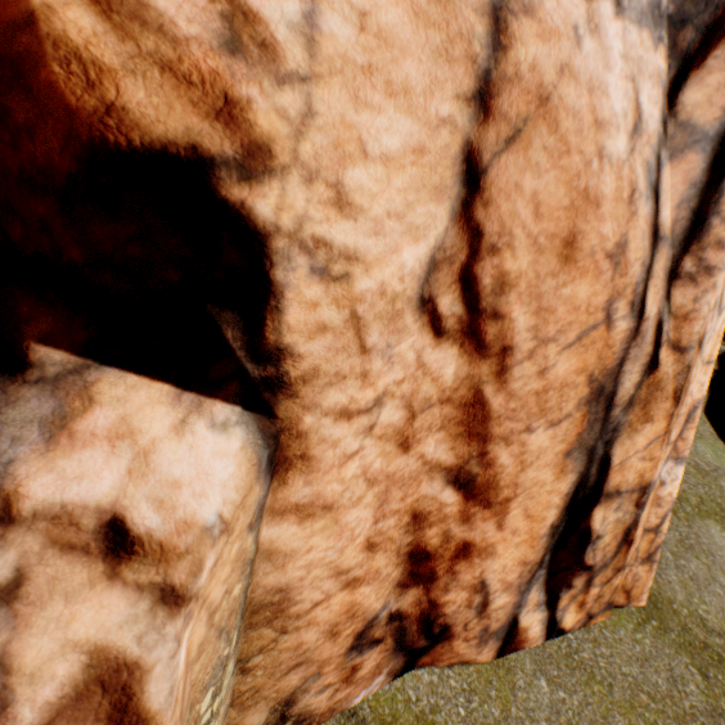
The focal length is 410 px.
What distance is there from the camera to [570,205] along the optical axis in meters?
3.42

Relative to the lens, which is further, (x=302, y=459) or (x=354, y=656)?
(x=354, y=656)

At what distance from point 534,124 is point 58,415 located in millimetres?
3457

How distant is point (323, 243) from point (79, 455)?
62.9 inches

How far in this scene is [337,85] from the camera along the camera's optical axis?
2.09 metres

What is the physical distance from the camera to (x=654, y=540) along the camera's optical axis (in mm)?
6736

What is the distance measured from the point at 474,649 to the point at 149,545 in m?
5.00

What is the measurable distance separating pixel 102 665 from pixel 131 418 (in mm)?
1036

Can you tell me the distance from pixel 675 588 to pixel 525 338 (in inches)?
281

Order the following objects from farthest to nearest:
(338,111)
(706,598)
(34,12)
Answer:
(706,598) > (338,111) > (34,12)

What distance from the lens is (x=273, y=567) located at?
2.91 metres

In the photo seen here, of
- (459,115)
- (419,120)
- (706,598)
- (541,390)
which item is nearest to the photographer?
(419,120)

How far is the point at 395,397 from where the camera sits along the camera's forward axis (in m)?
3.07

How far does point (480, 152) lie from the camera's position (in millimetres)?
2800

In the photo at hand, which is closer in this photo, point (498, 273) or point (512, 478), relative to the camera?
point (498, 273)

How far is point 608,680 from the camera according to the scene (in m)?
5.92

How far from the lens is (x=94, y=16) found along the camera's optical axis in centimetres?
153

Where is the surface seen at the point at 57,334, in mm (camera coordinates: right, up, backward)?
(-1568, 139, -2059)

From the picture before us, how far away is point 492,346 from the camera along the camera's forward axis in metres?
3.54

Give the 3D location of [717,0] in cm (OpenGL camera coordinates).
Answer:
(322, 328, -394)

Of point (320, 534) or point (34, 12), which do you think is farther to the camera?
point (320, 534)

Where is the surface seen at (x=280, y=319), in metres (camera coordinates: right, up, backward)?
(-0.45, 0.23, -2.26)

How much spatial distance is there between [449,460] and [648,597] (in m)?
6.24
